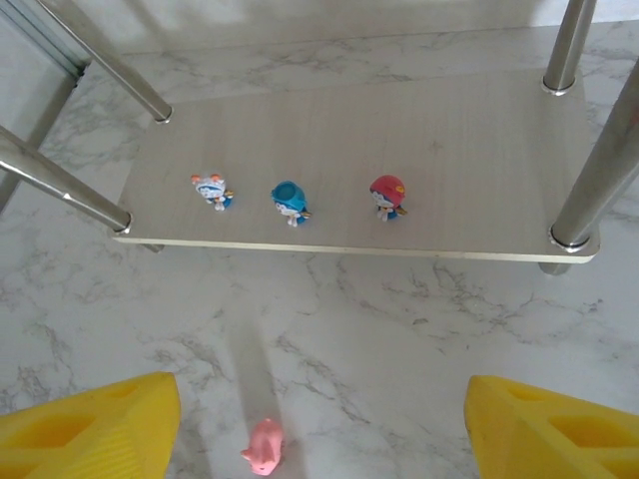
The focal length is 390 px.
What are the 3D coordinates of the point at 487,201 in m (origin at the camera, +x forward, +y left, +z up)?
(0.344, -0.148, 0.037)

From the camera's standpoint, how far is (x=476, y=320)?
36.9 cm

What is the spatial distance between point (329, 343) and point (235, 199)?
7.24 inches

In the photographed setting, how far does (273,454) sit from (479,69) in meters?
0.49

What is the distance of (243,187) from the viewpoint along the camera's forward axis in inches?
16.99

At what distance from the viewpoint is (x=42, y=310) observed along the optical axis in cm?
53.3

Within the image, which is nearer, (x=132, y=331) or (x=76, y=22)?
(x=76, y=22)

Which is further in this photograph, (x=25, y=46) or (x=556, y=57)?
(x=25, y=46)

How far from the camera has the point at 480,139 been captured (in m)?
0.37

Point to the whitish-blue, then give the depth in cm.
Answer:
(211, 190), 39.8 cm

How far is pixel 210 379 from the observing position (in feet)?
1.39

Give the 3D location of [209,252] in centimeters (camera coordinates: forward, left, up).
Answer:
(49.1, 13.7, -1.3)

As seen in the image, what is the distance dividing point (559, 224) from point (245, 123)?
34.8 cm

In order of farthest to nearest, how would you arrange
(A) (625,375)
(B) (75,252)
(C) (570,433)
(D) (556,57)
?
(B) (75,252)
(D) (556,57)
(A) (625,375)
(C) (570,433)

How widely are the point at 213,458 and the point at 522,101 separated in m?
0.46

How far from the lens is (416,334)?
38.0cm

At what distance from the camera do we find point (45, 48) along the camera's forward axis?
0.74m

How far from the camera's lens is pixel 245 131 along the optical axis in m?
0.47
